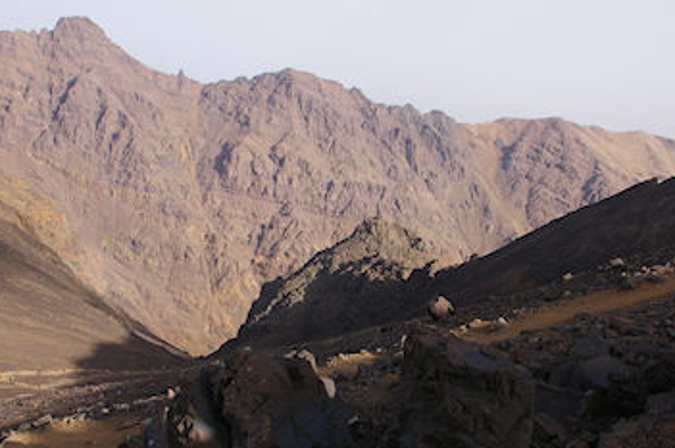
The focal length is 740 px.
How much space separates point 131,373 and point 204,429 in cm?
2229

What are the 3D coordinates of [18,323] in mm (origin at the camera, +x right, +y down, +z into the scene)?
(-13937, 4397, 32200)

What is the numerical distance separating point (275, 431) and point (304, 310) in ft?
101

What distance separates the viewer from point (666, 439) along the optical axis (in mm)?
5841

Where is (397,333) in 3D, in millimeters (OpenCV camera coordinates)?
(1372, 2526, 16763)

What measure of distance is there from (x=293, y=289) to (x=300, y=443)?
34830mm

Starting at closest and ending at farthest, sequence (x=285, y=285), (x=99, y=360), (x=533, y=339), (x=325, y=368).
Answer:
(x=533, y=339), (x=325, y=368), (x=99, y=360), (x=285, y=285)

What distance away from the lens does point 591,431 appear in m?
6.48

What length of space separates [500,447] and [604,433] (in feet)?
3.73

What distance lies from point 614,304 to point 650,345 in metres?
5.37

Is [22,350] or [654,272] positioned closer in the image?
[654,272]

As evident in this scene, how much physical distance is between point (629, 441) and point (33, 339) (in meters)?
29.6

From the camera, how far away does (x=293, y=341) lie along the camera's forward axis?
34.3 meters

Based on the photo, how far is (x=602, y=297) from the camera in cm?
1415

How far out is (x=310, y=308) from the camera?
37.6 metres

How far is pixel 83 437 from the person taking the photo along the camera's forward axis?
11.9 m

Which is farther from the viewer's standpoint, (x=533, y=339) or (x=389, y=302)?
(x=389, y=302)

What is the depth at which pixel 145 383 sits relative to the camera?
799 inches

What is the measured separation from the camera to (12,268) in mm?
39105

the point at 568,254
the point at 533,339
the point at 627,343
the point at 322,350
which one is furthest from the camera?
the point at 568,254

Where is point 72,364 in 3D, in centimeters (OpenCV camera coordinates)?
(-1079, 573, 2984)

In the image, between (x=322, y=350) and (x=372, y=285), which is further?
(x=372, y=285)

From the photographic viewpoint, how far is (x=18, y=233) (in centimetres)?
4803
